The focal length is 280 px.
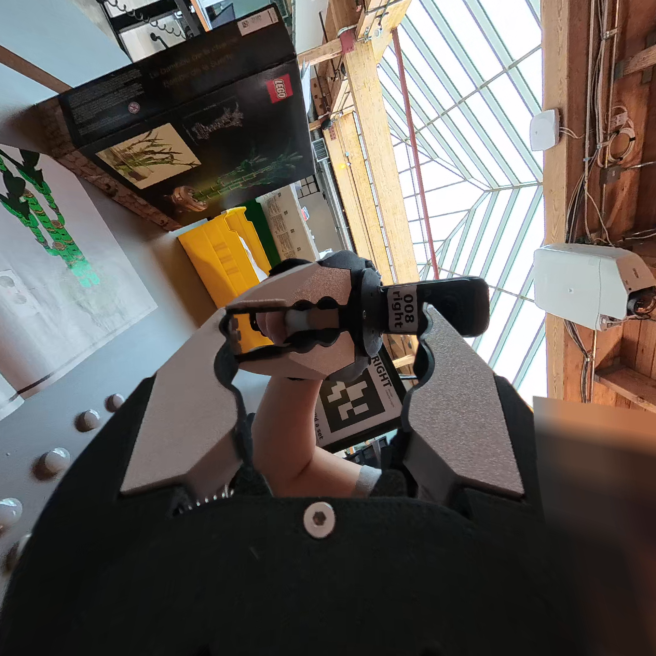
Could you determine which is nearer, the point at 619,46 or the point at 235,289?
the point at 235,289

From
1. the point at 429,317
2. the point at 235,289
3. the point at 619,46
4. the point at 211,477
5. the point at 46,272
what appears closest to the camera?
the point at 211,477

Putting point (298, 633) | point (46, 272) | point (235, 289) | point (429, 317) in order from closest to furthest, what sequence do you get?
point (298, 633) < point (429, 317) < point (46, 272) < point (235, 289)

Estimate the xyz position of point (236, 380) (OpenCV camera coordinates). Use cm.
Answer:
(-17.3, 10.0, 52.4)

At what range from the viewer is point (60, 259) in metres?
0.244

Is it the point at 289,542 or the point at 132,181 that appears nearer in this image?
the point at 289,542

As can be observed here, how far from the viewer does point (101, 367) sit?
0.248 metres

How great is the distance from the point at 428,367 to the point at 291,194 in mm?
835

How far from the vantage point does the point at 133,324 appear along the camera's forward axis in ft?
1.006

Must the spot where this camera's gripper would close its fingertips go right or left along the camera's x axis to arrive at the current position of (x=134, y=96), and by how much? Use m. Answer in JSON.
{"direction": "left", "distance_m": 0.189}

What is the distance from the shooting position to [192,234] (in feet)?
1.575

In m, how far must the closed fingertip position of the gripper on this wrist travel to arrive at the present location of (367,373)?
0.622

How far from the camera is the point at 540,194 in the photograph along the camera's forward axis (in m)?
4.880

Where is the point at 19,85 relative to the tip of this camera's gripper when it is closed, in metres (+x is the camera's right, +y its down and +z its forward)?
(-0.297, -0.219, 0.112)

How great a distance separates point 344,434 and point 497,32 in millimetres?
6461

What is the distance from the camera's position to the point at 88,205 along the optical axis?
11.81 inches

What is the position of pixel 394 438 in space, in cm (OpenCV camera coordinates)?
(1.9, 3.2, 7.9)

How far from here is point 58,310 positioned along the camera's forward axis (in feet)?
0.738

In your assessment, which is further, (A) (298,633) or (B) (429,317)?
(B) (429,317)

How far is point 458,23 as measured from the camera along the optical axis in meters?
4.555

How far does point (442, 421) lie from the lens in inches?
2.85

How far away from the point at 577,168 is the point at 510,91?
151.87 inches

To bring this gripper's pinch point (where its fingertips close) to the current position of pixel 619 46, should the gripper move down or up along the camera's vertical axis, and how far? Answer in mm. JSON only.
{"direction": "up", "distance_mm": 1802}

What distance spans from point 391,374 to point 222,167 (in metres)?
0.583

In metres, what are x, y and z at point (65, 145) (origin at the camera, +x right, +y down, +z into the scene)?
(-0.261, -0.182, 0.274)

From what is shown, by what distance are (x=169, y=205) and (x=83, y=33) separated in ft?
1.000

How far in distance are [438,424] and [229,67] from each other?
36.1 centimetres
